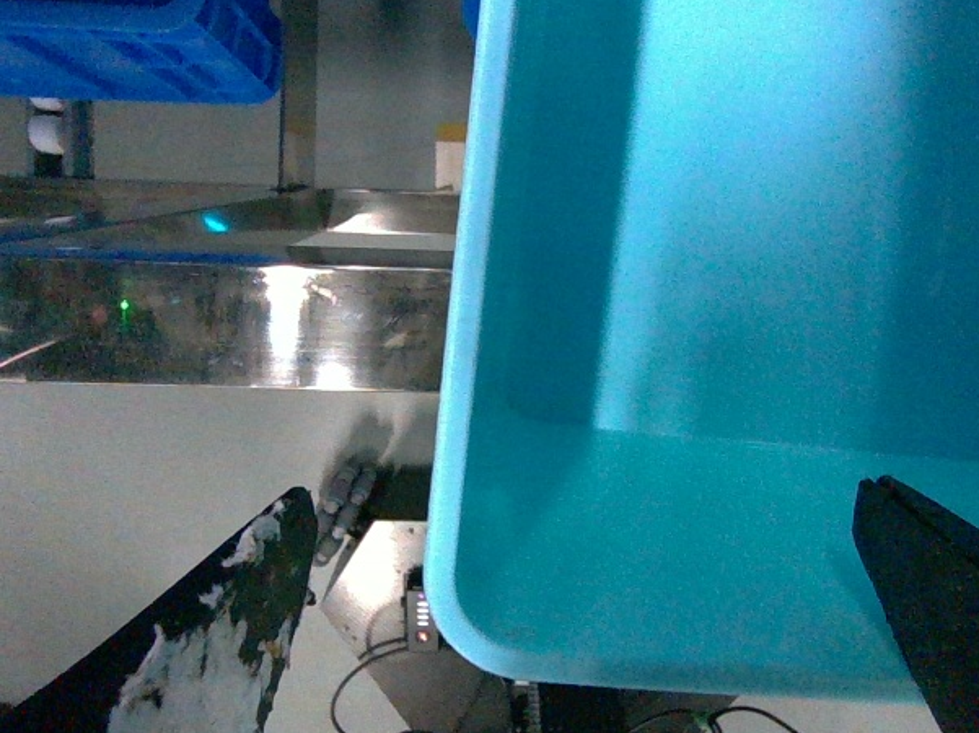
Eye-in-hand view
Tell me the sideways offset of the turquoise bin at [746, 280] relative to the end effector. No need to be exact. 6 cm to the right.
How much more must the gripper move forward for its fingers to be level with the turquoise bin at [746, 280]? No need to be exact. 11 cm.
